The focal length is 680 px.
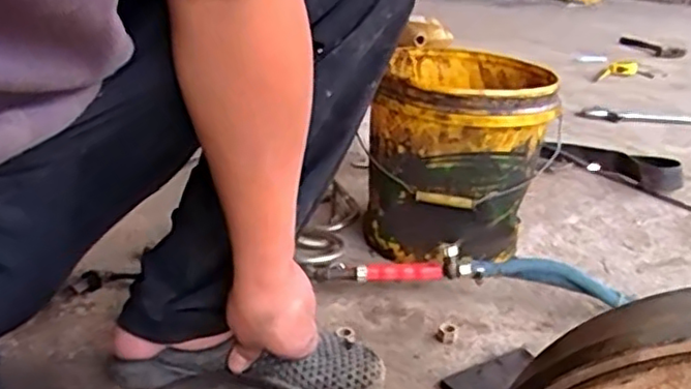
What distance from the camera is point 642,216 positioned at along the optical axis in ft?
3.820

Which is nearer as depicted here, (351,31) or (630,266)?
(351,31)

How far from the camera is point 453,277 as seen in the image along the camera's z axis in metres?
0.859

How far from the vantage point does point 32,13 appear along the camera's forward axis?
25.9cm

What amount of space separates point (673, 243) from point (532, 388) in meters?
0.878

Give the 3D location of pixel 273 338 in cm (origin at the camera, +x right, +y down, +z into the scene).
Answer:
(-6.1, 12.2, 57.4)

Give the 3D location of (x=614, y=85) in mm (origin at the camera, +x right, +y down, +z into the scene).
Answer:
(851, -345, 2141)

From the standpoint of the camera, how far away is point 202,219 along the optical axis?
1.987 ft

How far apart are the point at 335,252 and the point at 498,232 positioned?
22.1 cm

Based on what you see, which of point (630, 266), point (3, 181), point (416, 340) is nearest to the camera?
point (3, 181)

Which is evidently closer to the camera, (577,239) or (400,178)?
(400,178)

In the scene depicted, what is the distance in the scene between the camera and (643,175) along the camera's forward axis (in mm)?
1247

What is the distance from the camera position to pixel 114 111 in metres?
0.427

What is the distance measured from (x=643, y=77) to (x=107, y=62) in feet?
7.071

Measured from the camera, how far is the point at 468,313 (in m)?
0.833

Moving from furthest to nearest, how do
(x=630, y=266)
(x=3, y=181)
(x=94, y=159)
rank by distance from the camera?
1. (x=630, y=266)
2. (x=94, y=159)
3. (x=3, y=181)

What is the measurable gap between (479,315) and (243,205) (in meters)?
0.431

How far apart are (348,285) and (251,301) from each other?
318 millimetres

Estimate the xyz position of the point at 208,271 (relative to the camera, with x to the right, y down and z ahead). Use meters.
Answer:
(-0.123, 0.069, 0.607)

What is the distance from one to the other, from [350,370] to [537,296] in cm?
33.5

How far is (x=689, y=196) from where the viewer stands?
4.080 ft

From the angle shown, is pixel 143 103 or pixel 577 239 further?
pixel 577 239

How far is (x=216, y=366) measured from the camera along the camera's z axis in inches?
25.39
